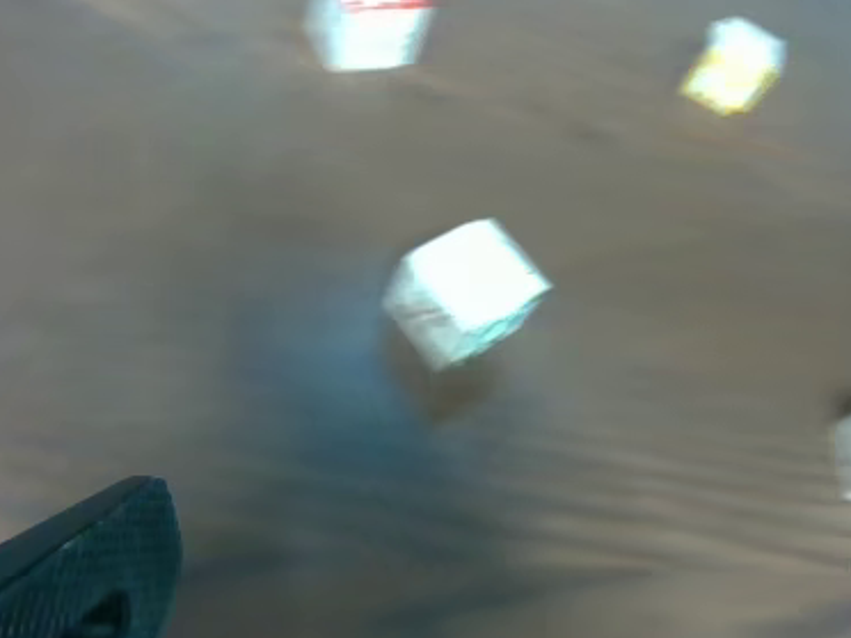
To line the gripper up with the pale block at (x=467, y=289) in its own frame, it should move 1.3 cm to the left and 3.4 cm down.
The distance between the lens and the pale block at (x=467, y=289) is 22.1 cm.
